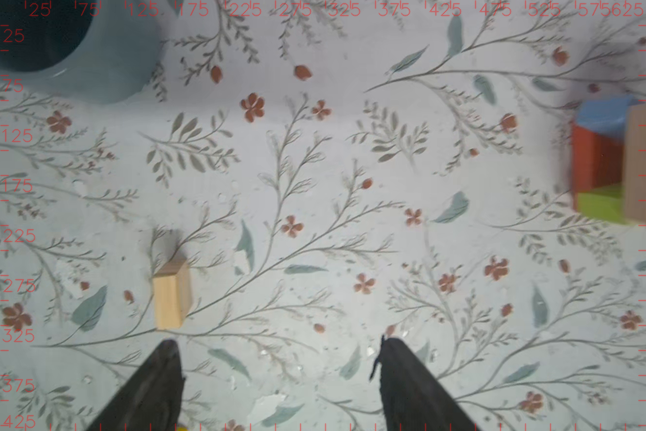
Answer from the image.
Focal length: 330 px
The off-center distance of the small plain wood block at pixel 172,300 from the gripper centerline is 6.5 centimetres to the left.
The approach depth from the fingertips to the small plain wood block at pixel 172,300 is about 8.3 centimetres.
